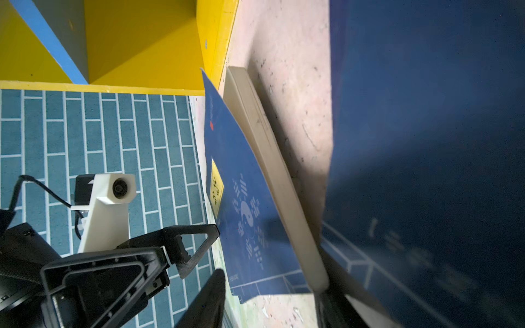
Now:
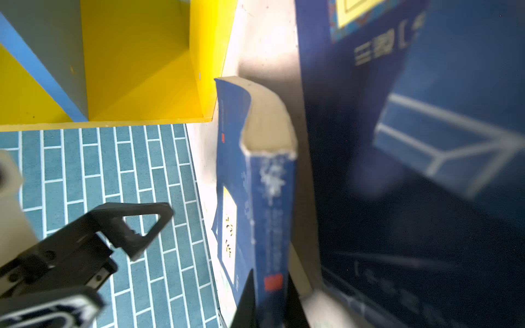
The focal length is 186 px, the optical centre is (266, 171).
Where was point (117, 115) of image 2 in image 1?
[119, 80]
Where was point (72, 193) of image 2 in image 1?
[74, 167]
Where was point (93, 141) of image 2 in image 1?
[96, 116]
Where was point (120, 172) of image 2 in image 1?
[123, 149]
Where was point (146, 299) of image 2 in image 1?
hidden
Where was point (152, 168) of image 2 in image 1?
[154, 147]
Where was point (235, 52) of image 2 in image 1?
[244, 11]
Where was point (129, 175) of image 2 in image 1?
[131, 153]
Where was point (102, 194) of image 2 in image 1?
[104, 170]
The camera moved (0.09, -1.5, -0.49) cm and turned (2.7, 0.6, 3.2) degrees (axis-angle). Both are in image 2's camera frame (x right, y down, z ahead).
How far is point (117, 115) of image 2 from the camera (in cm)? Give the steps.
Same point in image 1: (119, 80)
Lens distortion: small, but non-square pixels can throw off triangulation
Depth ≈ 21.1 cm
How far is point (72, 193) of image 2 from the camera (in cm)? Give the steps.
Same point in image 1: (74, 167)
Lens distortion: small
With the camera's turn undone = (74, 167) rotated by (-2.7, -0.6, -3.2) degrees = (70, 187)
Shift in y = 187 − 193 = -6 px, too small to triangulate
Depth ≈ 50.7 cm
